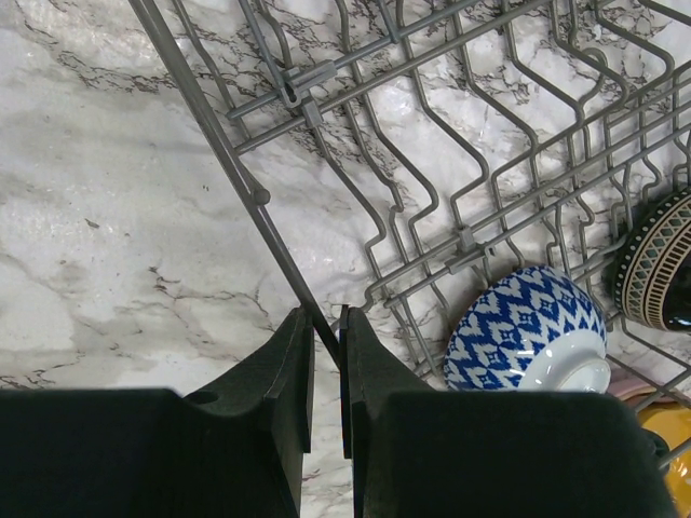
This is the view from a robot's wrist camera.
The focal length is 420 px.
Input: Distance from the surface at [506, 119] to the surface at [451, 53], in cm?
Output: approx. 5 centimetres
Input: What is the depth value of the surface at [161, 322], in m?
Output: approx. 0.22 metres
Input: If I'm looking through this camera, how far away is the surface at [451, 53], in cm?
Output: approx. 22 centimetres
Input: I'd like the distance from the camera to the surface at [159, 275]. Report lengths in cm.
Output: approx. 21 centimetres
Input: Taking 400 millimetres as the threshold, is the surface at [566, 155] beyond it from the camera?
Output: no
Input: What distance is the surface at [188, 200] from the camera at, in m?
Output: approx. 0.20 metres
